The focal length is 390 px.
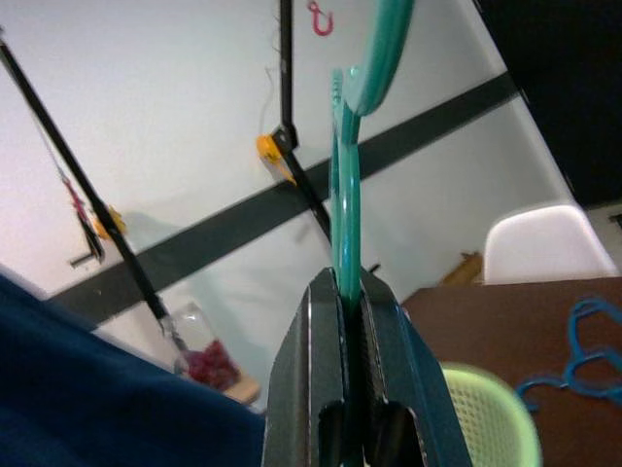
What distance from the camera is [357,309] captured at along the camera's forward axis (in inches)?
3.37

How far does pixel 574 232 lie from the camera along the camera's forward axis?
32.44 inches

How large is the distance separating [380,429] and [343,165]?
0.056 m

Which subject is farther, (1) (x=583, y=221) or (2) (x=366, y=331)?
(1) (x=583, y=221)

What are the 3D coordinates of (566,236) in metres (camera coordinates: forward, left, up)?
(0.818, -0.543, -0.022)

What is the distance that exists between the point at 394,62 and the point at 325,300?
0.158ft

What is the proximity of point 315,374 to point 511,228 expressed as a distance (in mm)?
942

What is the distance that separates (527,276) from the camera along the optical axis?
846 mm

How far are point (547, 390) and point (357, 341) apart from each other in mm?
510

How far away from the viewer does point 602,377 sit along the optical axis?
0.445 meters

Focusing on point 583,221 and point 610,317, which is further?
point 583,221

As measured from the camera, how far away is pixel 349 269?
88mm

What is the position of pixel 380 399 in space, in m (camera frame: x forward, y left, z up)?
(0.066, -0.012, -0.029)

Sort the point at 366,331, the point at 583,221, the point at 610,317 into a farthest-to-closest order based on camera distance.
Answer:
the point at 583,221
the point at 610,317
the point at 366,331

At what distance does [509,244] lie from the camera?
886 mm

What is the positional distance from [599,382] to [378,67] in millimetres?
532

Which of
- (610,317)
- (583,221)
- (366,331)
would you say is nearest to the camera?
(366,331)

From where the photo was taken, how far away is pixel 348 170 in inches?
3.60

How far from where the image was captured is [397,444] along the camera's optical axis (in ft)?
0.214

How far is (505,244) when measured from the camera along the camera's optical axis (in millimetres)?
893

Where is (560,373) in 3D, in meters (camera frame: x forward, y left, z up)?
(0.486, -0.316, -0.185)
